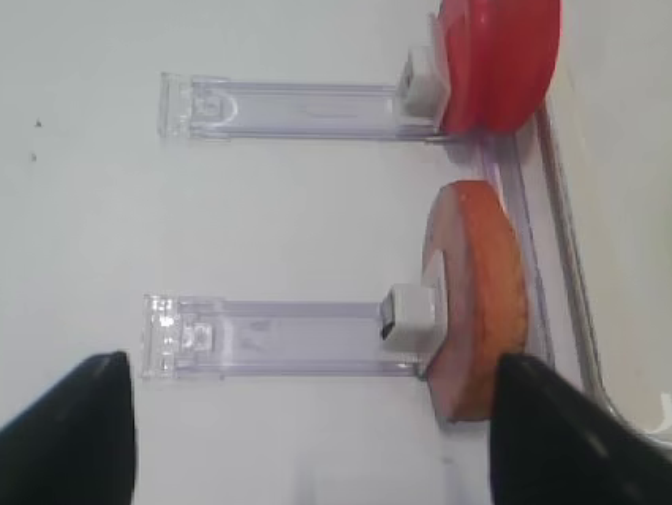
How far does the camera sit from the surface at (370, 108) (inches)? Digits only.
Answer: 16.3
Can you tell how far the surface at (619, 288) is from the camera (inches)? Digits only.
Answer: 15.1
How much further from the lens than the surface at (109, 276) is the surface at (405, 30) (inches)? Digits only.
Answer: 3.1
